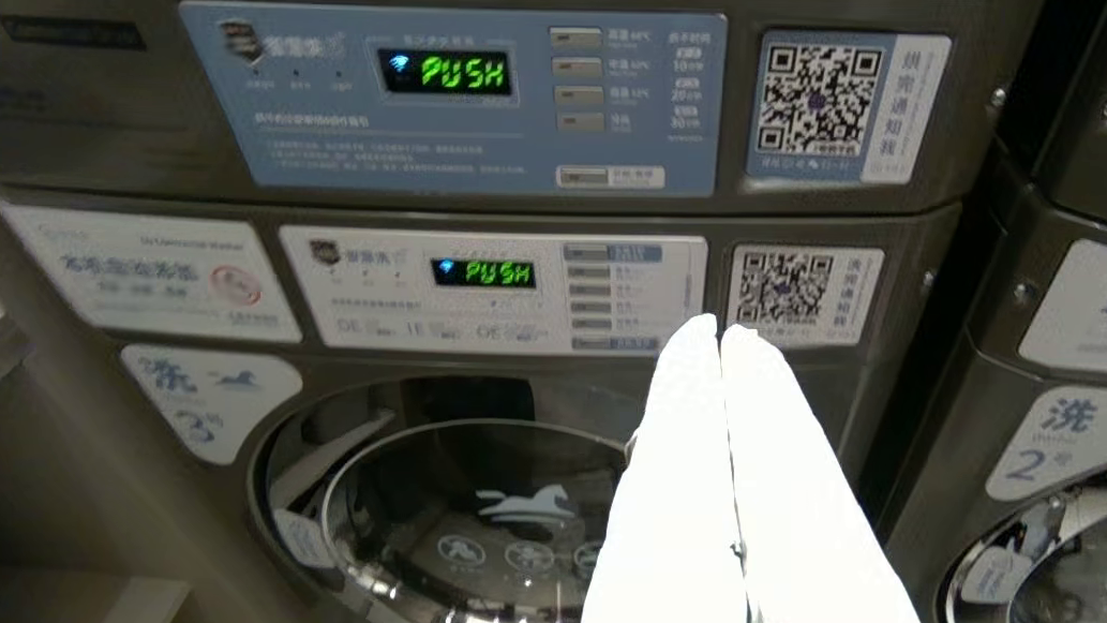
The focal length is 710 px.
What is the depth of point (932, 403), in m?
0.629
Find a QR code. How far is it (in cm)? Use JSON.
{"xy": [822, 76], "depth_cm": 37.9}
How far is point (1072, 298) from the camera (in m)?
0.483
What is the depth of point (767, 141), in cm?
40.6
